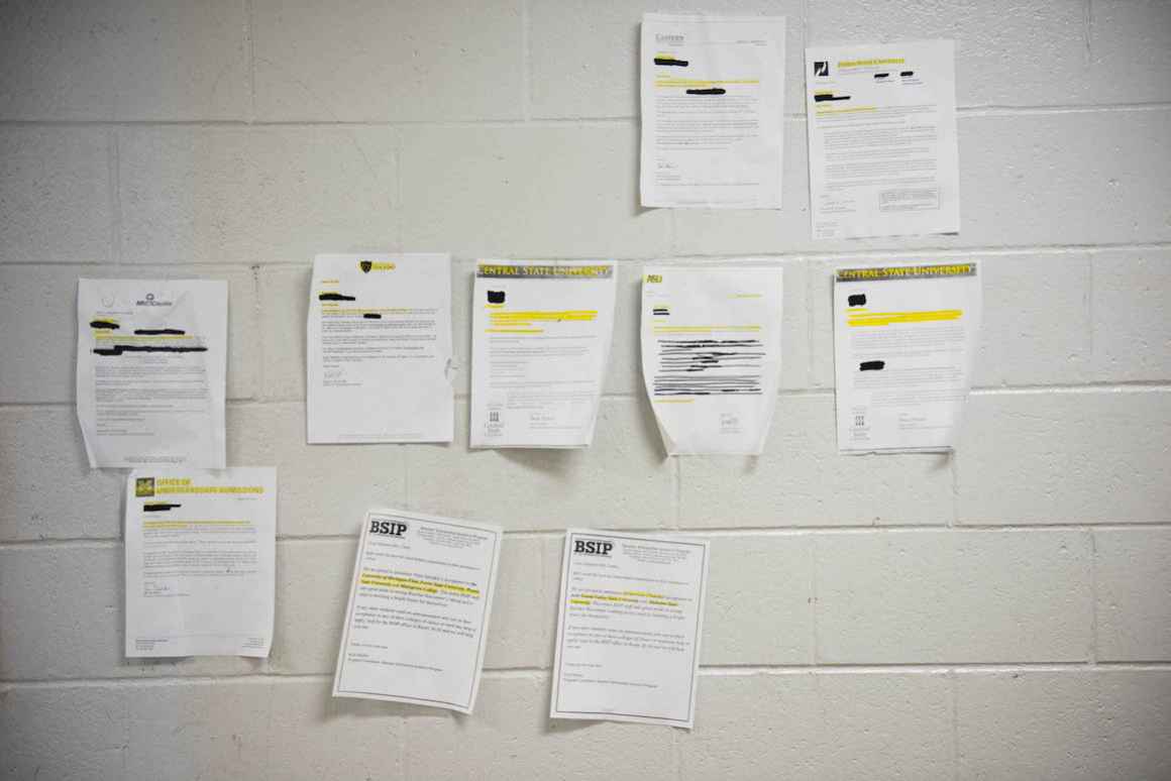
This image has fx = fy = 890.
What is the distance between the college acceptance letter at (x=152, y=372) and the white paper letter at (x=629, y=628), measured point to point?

0.80 m

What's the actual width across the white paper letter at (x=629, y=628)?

0.21 m

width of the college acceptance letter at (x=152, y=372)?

0.22 m

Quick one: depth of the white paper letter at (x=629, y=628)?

1.32 m

